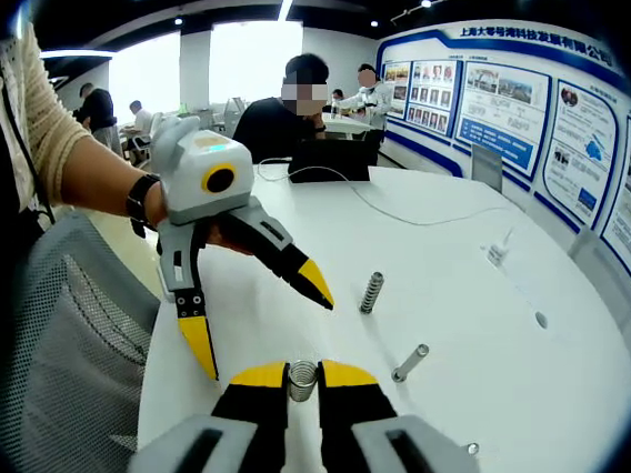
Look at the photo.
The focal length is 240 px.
(1) How far away from the viewer does the spot at (202,111) sit, in mm?
Solution: 3417 mm
(2) How far away from the viewer does the spot at (404,108) sit, in mm?
Solution: 3092 mm
(3) How far away from the viewer does the spot at (254,280) sit, in mm?
Solution: 297 mm
(4) How far away from the viewer does the spot at (422,190) sit, in mm?
Solution: 651 mm
(5) How far away from the viewer does the spot at (372,58) sit, in mm?
Solution: 3520 mm
(6) How far away from the viewer does the spot at (188,214) sit, in mm?
Solution: 167 mm
(7) Range to the spot at (386,219), in mm?
Solution: 471 mm
(8) what is distance between the spot at (372,58) and the spot at (404,108)
Use mm.
Solution: 1575 mm
